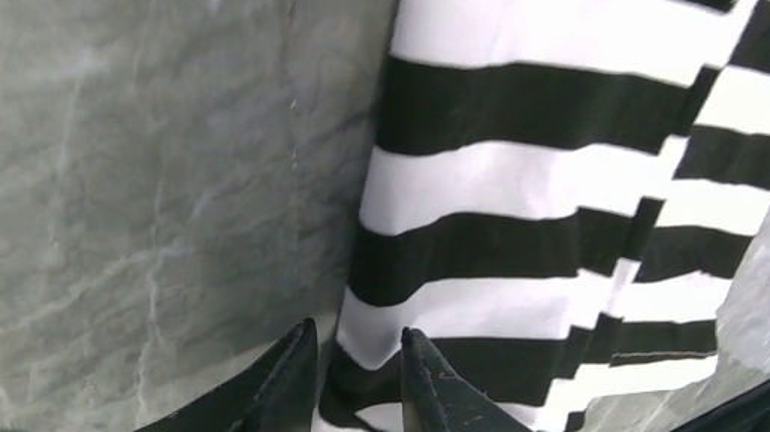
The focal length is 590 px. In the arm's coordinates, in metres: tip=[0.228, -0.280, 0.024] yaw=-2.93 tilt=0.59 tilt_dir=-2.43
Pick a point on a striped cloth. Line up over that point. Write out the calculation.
Striped cloth: pixel (613, 76)
Where the gripper would land: (341, 318)
Offset right in the picture ≈ 0.073 m
Offset up in the picture ≈ 0.056 m
Picture right, in the arm's axes = (cos(yaw), sin(yaw)) = (cos(-2.93), sin(-2.93)) = (-0.978, -0.210)
Picture up, in the arm's axes = (-sin(yaw), cos(yaw)) = (0.210, -0.978)
Move = offset right × picture right + offset up × picture up = 0.073 × (-0.978, -0.210) + 0.056 × (0.210, -0.978) = (-0.060, -0.070) m
Target = tip + move = (0.228, -0.280) + (-0.060, -0.070) = (0.168, -0.350) m
Distance to move = √((-0.060)² + (-0.070)²) = 0.092 m
Already lined up (within 0.02 m)? 0.092 ≥ 0.02, so no
